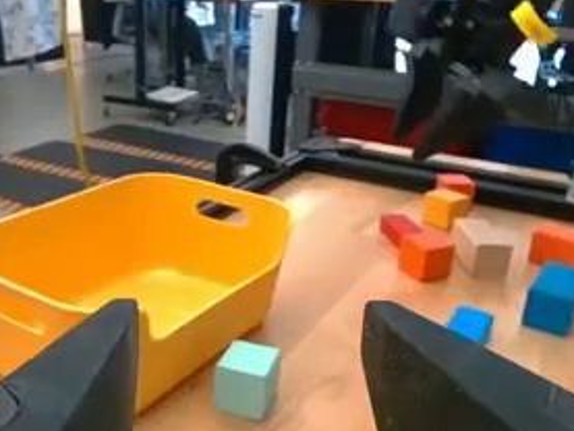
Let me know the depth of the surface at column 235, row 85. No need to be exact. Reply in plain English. From where the picture was taken, the surface at column 235, row 85 is about 458 centimeters away.
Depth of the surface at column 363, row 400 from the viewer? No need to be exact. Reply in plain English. The surface at column 363, row 400 sits 40 centimeters from the camera.
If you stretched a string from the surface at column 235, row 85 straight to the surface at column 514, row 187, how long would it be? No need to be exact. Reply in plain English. The estimated distance from the surface at column 514, row 187 to the surface at column 235, row 85 is 395 centimeters.
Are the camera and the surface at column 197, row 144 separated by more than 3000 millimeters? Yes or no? Yes
